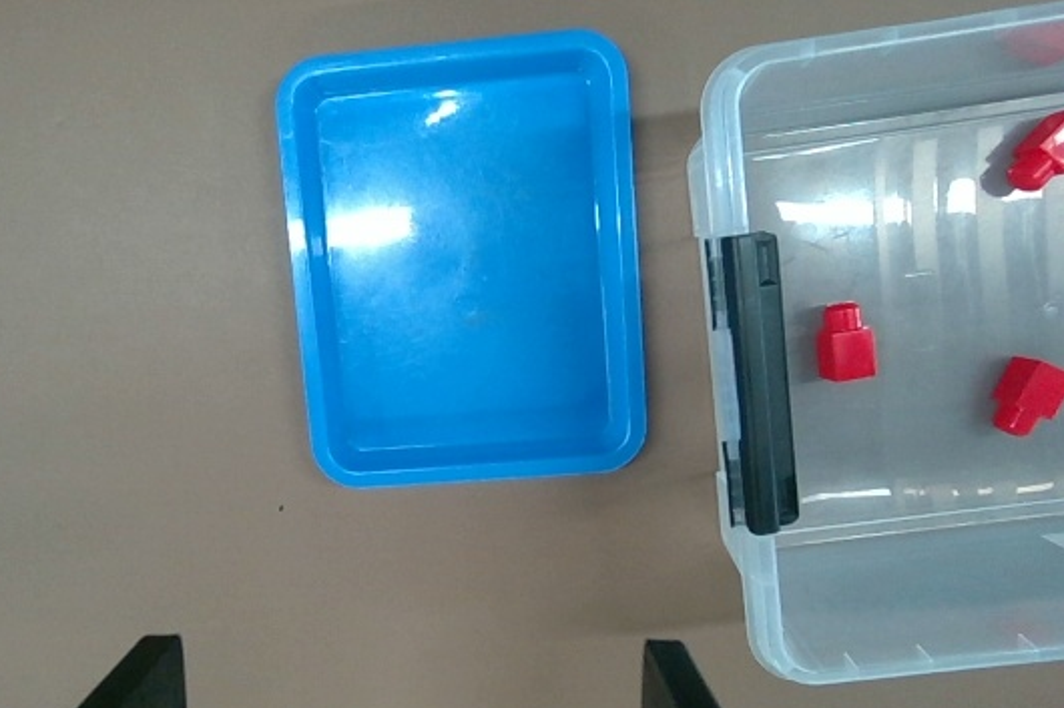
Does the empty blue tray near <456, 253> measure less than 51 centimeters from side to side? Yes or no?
Yes
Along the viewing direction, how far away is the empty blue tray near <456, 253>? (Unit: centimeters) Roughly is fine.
About 62 centimeters.
